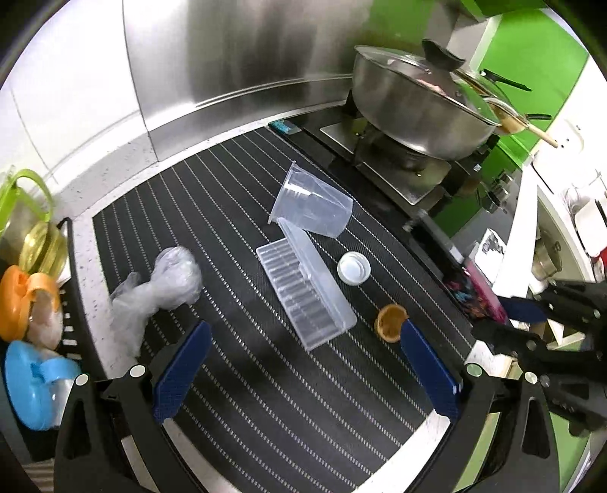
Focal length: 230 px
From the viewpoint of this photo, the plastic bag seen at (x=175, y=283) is 173 mm away.
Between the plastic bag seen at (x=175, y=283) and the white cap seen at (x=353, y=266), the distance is 164 mm.
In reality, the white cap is 32 mm wide.
